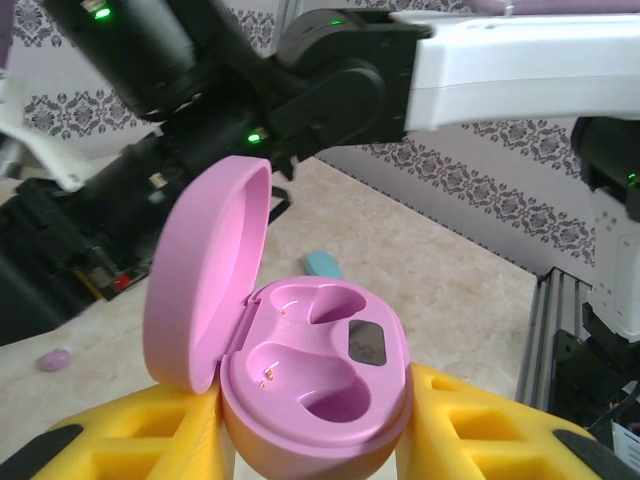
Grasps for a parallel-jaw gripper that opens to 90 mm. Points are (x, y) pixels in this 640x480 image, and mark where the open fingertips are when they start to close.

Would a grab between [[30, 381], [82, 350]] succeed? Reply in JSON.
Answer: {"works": true}

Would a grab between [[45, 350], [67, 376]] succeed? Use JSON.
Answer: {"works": true}

